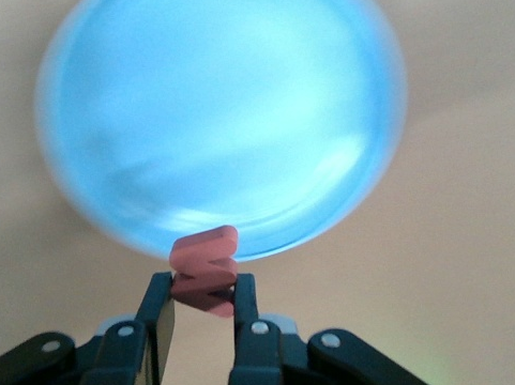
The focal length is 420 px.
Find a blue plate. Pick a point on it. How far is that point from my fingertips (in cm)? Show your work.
Where the fingertips would meet: at (202, 293), depth ~ 16.4 cm
Blue plate: at (222, 87), depth ~ 24.4 cm
Forward = object depth - fingertip depth = 24.4 - 16.4 = 8.0 cm
Right of the fingertips ~ 0.6 cm
Down from the fingertips ~ -9.2 cm
Straight-line distance = sqrt(forward**2 + right**2 + down**2) = sqrt(8.0**2 + 0.6**2 + (-9.2)**2) = 12.2 cm
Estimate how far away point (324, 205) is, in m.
0.27
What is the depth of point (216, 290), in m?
0.15
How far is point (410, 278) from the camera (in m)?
0.34
